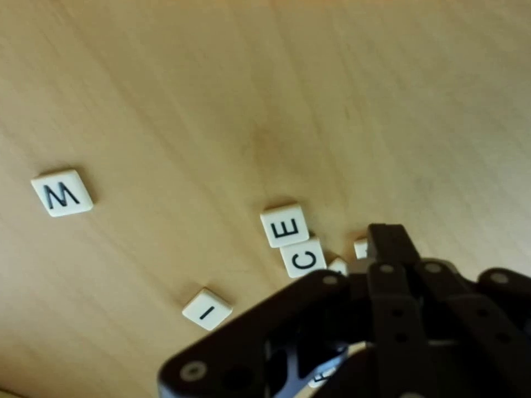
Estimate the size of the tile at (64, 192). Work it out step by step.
True size: about 2.0 cm
Edges: (42, 204), (82, 183)
Apparent size = sqrt((82 - 42)^2 + (204 - 183)^2) = 45 px
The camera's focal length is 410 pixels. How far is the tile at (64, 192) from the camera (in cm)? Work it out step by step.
Distance = focal length * true size / apparent size = 410 * 2.0 / 45 = 18.2 cm
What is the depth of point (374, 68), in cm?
15.6
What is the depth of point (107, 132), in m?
0.165
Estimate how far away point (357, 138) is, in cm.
16.9
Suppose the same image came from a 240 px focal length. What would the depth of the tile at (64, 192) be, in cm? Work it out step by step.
Distance = focal length * true size / apparent size = 240 * 2.0 / 45 = 10.7 cm
